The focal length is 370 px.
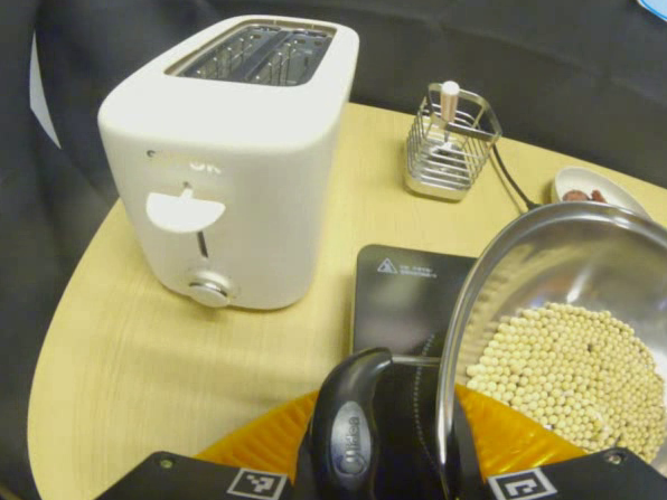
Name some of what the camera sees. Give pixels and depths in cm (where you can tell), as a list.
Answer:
- white toaster (232, 169): 15.6 cm
- wire rack (449, 147)
- steel pot (629, 269): 20.2 cm
- black induction cooktop (405, 291): 24.2 cm

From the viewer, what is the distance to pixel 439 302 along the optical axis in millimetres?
239

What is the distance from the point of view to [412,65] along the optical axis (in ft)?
1.497

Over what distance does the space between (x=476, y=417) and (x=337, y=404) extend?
0.158 feet

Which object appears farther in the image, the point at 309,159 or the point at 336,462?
the point at 309,159

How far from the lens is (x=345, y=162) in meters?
0.421

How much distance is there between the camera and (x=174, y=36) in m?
0.406

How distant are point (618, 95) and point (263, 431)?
73.8 centimetres

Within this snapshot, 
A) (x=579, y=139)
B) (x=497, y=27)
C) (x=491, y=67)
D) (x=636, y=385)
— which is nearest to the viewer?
(x=636, y=385)

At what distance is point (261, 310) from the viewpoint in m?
0.276

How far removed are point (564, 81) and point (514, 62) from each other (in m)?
0.107

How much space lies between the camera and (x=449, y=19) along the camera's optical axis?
0.385 meters

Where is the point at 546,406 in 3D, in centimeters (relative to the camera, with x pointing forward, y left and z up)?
(16.7, -12.2, -11.2)

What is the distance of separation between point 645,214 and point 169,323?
0.667m

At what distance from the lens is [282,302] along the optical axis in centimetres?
26.6

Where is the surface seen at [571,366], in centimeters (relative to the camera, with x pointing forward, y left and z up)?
(18.5, -15.1, -9.2)

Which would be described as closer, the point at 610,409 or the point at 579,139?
the point at 610,409

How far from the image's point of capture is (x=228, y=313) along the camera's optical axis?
27.0 centimetres
